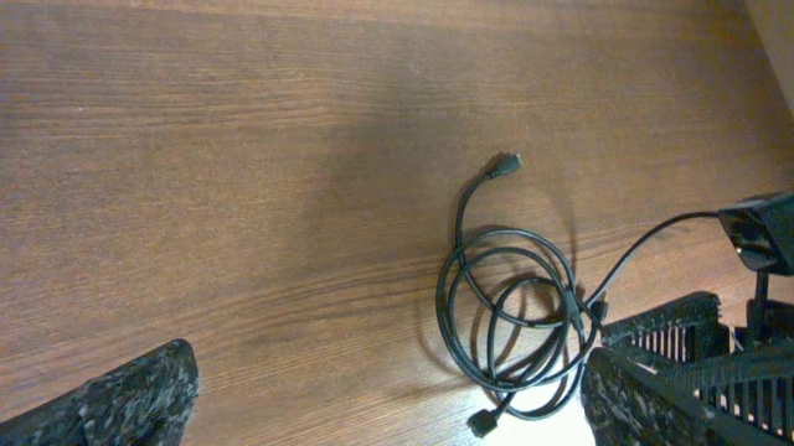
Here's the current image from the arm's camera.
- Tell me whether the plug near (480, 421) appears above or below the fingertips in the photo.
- Below.
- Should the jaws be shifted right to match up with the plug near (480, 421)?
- Yes.
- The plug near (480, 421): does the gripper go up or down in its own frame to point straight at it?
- Down.
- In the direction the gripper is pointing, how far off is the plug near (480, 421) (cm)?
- 12.2 cm.
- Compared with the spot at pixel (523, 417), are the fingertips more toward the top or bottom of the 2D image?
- Top.
